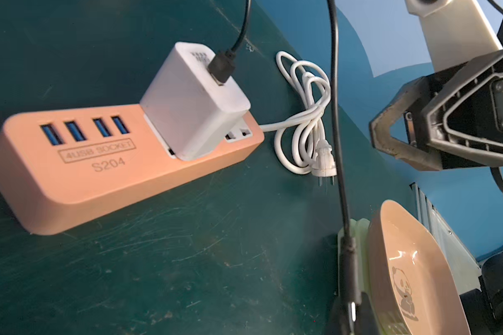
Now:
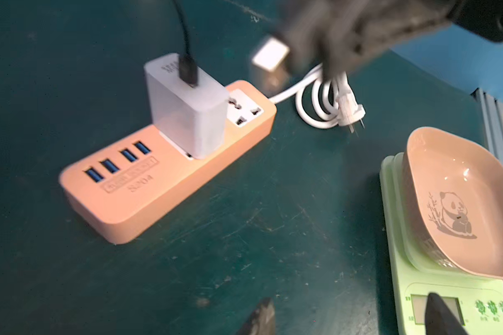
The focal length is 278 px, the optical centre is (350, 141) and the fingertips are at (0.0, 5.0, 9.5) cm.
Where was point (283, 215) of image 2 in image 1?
[244, 252]
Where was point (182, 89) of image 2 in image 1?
[209, 82]
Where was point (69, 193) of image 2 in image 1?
[11, 147]
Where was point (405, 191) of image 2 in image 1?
[372, 259]
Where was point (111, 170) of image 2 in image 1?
[75, 137]
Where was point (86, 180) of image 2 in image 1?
[40, 138]
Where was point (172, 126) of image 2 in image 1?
[166, 114]
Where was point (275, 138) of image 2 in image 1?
[249, 167]
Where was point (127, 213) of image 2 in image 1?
[81, 196]
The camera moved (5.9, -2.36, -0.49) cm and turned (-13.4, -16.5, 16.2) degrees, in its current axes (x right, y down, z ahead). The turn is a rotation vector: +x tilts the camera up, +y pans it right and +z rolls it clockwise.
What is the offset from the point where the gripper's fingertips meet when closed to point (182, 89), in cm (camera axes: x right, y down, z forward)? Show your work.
Same point in image 1: (209, 82)
Lens distortion: small
With the camera's turn undone = (209, 82) rotated by (13.4, 16.5, -16.2) degrees = (274, 50)
Disparity in x = 274 - 182 = 92 px
Pixels from centre = 274 - 350 = -76 px
Depth = (focal length * move right - pixels from centre * move ahead) / disparity = (278 * 5.9 - (-76) * (-0.49)) / 92 = (1640.2 - 37.24) / 92 = 1602.96 / 92 = 17.4 cm
Right of the camera ≈ -10.5 cm
Down from the camera ≈ -3.1 cm
From the fingertips = (right, down, depth) - fingertips = (-10.5, -3.1, 17.4) - (0.0, 5.0, 9.5) = (-10.5, -8.1, 7.9) cm
Would the fingertips close on that exact spot? no
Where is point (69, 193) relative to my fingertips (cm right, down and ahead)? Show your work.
Same point in image 1: (11, 147)
Lens distortion: small
With the camera's turn undone = (11, 147) rotated by (13.4, 16.5, -16.2) degrees = (166, 151)
Disparity in x = 166 - 69 = 97 px
Pixels from centre = 166 - 350 = -184 px
Depth = (focal length * move right - pixels from centre * move ahead) / disparity = (278 * 5.9 - (-184) * (-0.49)) / 97 = (1640.2 - 90.16) / 97 = 1550.04 / 97 = 16.0 cm
Right of the camera ≈ -16.2 cm
Down from the camera ≈ 2.7 cm
From the fingertips = (right, down, depth) - fingertips = (-16.2, 2.7, 16.0) - (0.0, 5.0, 9.5) = (-16.2, -2.3, 6.5) cm
Would the fingertips close on that exact spot? no
